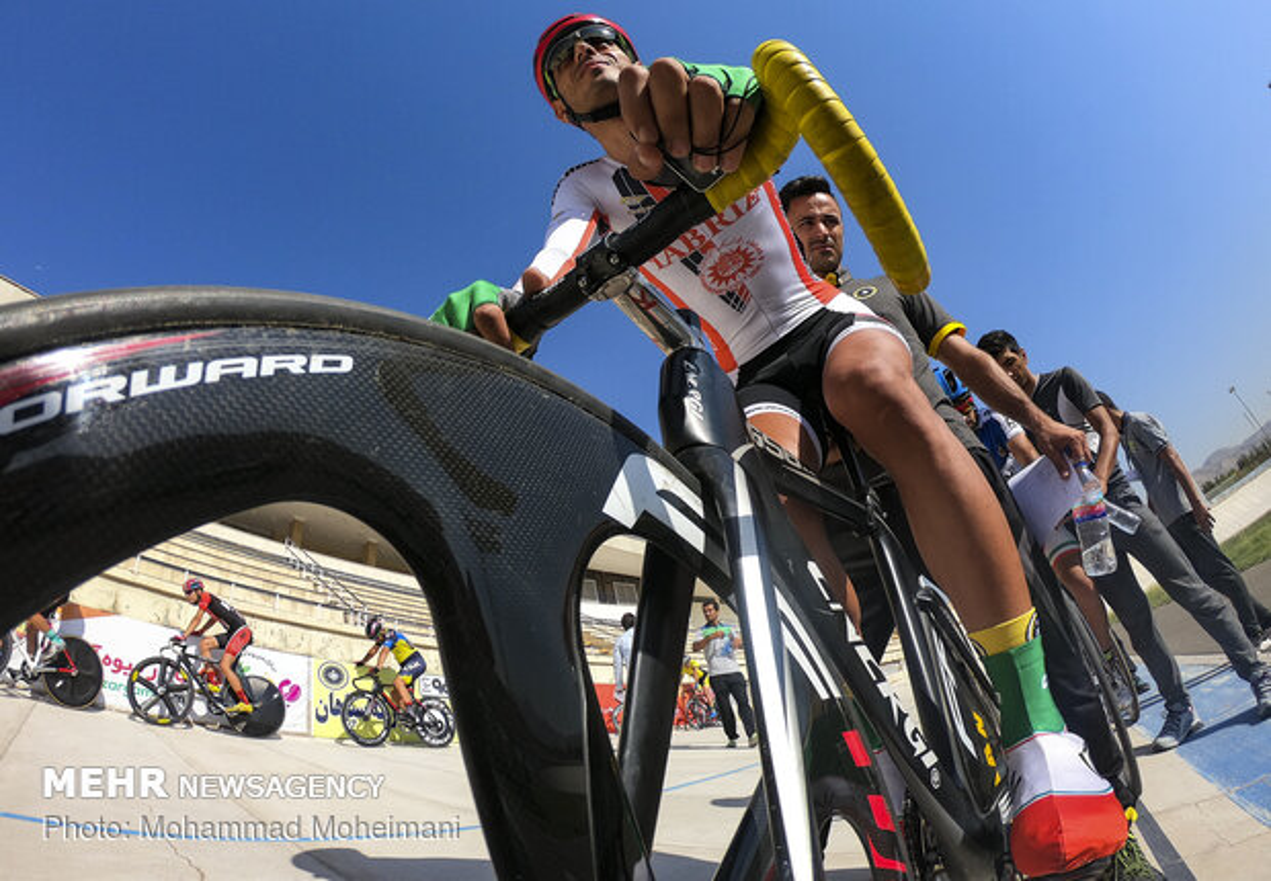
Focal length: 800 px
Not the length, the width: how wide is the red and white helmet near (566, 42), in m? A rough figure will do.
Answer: 0.21m
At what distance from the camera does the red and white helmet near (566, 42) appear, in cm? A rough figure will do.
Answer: 179cm
